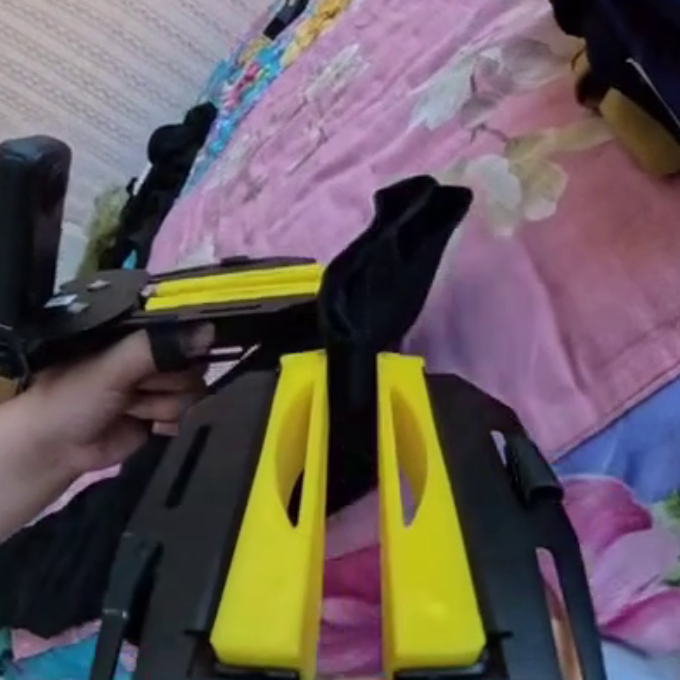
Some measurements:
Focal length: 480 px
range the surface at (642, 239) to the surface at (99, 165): 242.1 centimeters
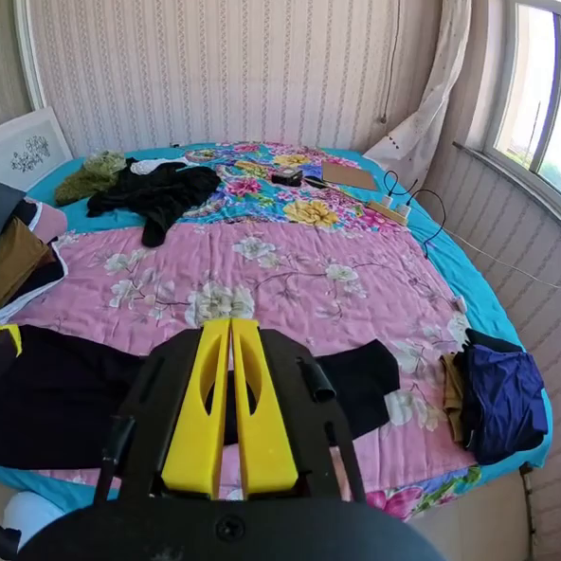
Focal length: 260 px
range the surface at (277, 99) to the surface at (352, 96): 52.8 centimeters
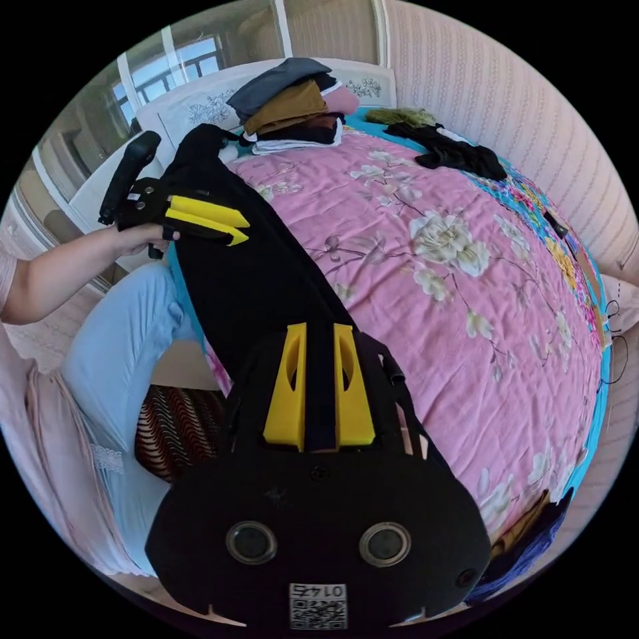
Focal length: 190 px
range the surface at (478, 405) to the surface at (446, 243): 29.2 centimeters
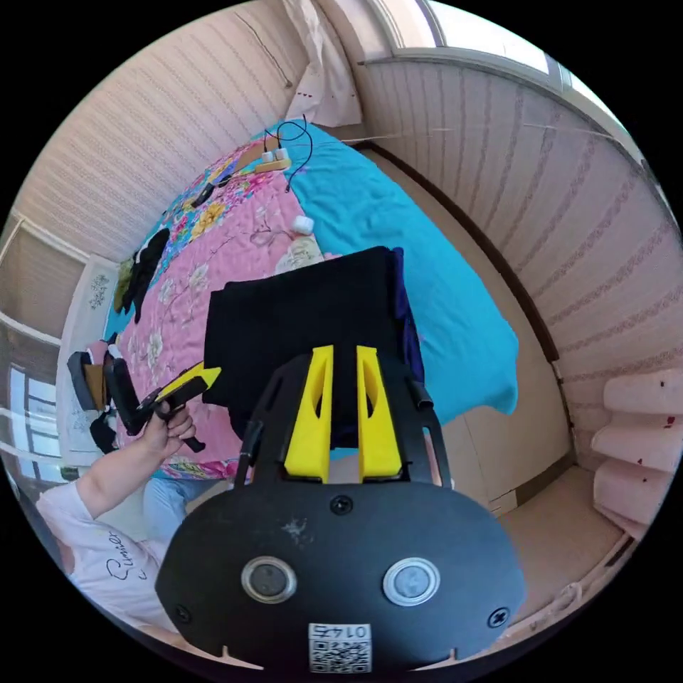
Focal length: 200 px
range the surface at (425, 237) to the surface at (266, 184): 65.4 centimeters
